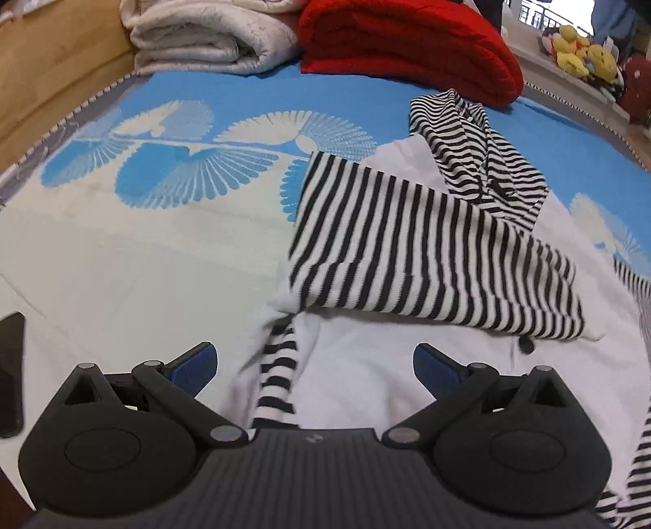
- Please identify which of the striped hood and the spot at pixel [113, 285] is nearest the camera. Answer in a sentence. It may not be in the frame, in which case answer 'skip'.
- Between the striped hood and the spot at pixel [113, 285], the one that comes first in depth is the spot at pixel [113, 285].
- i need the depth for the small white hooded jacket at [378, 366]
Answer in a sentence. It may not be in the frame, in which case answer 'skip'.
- The distance between the lens and the small white hooded jacket at [378, 366] is 23.6 centimetres.
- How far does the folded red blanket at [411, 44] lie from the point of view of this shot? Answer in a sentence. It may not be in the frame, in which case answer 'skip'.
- In camera coordinates, the folded red blanket at [411, 44] has a depth of 53.8 centimetres.
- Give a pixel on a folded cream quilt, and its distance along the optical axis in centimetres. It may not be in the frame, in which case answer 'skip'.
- [207, 32], 57.4 centimetres
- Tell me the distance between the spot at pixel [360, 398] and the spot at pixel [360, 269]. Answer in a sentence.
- The spot at pixel [360, 398] and the spot at pixel [360, 269] sit about 10.4 centimetres from each other.
